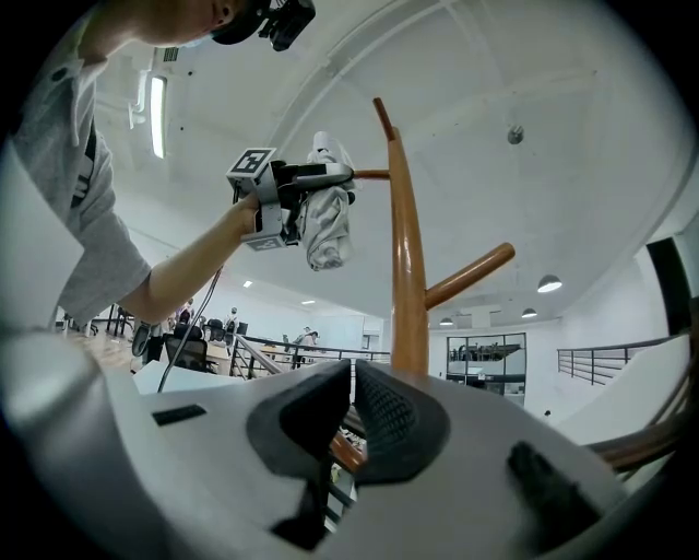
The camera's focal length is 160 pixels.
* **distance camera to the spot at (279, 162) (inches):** 8
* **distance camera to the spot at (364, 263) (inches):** 180
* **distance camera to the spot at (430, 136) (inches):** 65
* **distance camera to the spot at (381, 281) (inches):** 205
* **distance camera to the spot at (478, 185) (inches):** 83
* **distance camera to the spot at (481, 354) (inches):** 201
